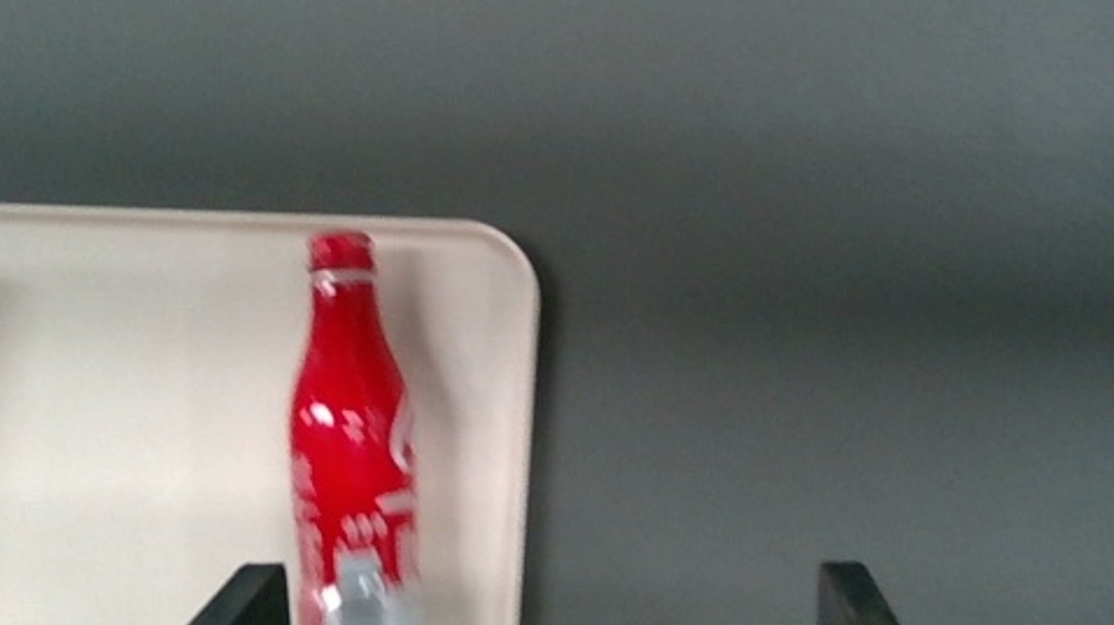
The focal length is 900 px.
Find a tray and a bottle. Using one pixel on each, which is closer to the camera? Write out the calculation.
Tray: at (85, 455), depth ≈ 43.0 cm
Bottle: at (348, 420), depth ≈ 37.7 cm
Compare the depths: 37.7 < 43.0
Closer to the camera: bottle
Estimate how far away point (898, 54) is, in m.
0.410
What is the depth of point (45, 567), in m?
0.426
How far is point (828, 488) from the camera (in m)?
0.391
